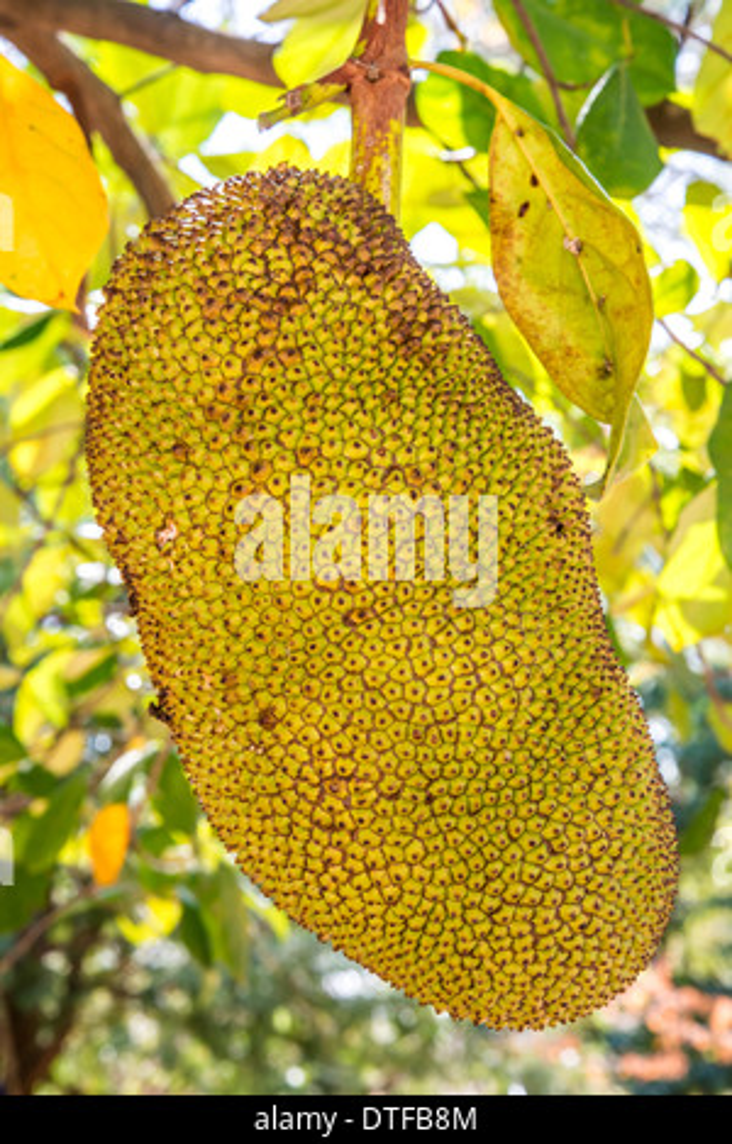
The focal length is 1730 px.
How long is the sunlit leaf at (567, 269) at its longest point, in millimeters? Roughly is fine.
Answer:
Approximately 153 millimetres.
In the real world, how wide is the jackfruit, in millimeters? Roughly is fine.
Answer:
Approximately 188 millimetres.
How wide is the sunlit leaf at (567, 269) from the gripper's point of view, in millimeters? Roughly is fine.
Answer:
Approximately 64 millimetres.
